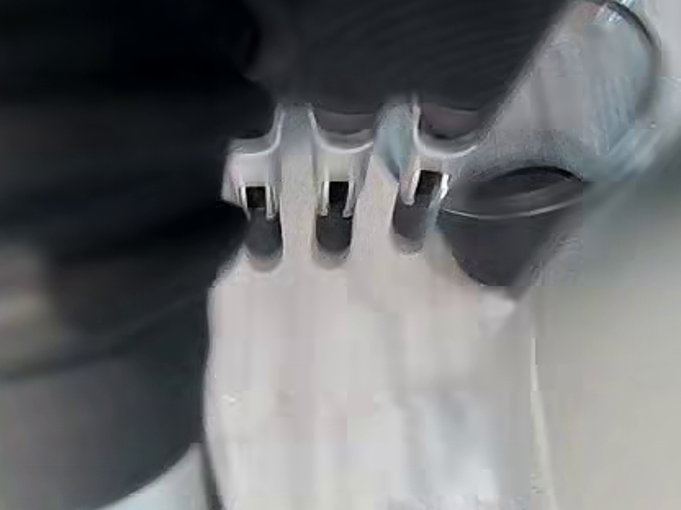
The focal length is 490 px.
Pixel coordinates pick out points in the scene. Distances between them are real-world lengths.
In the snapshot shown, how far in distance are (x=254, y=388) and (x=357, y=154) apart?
1.994 feet

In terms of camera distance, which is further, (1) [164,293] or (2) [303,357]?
(2) [303,357]

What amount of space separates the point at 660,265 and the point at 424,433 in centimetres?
42.1

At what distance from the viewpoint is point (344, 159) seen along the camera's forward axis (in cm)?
12.8

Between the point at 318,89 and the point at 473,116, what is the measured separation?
37 mm

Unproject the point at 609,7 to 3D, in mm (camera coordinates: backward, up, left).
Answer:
(-666, 314, -340)

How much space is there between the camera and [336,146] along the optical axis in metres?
0.12

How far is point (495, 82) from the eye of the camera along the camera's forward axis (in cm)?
7.9

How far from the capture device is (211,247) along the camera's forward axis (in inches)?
2.39

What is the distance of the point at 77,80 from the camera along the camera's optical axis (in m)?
0.04

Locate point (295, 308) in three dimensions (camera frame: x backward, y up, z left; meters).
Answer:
(-0.705, -0.077, 0.064)

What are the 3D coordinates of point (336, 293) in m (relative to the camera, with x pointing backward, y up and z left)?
(-0.689, -0.054, 0.006)

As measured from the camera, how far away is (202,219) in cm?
6.0

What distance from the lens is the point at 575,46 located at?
2.236 feet

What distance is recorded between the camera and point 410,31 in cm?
6.6

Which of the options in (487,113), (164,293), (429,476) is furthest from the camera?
(429,476)

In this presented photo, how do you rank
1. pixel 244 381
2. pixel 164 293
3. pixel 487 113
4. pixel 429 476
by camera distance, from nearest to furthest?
pixel 164 293 < pixel 487 113 < pixel 429 476 < pixel 244 381

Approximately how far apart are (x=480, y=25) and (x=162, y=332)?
56 millimetres

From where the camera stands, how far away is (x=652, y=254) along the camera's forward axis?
214 millimetres

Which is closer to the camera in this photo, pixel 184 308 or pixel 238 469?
pixel 184 308

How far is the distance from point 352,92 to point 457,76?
15 millimetres

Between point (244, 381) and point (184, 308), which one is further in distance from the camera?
point (244, 381)

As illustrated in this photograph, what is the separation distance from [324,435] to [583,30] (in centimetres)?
62.7
